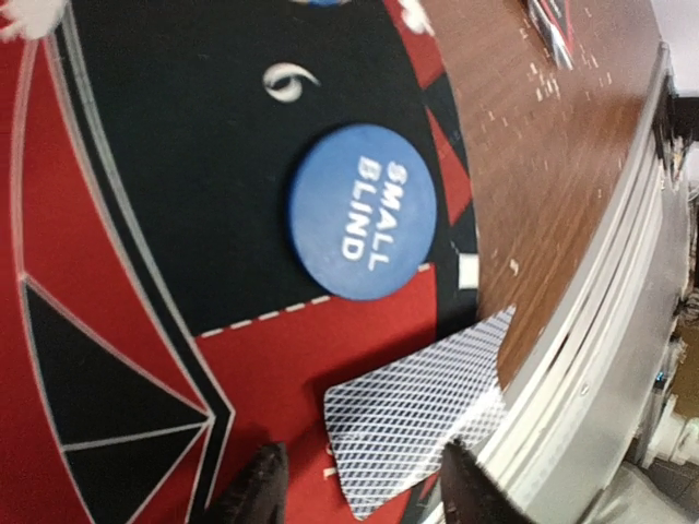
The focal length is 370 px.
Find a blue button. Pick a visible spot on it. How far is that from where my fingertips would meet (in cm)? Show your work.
Where the fingertips would meet: pixel (363, 460), depth ≈ 9.3 cm
Blue button: pixel (363, 206), depth ≈ 9.8 cm
Ahead = object depth − fingertip depth = 9.8 − 9.3 = 0.5 cm
Right of the fingertips ≈ 0.0 cm
Down from the fingertips ≈ -7.0 cm
Total distance = √(ahead² + right² + down²) = √(0.5² + 0.0² + (-7.0)²) = 7.0 cm
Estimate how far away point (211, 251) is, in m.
0.080
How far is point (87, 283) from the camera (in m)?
0.065
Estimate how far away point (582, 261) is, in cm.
20.4
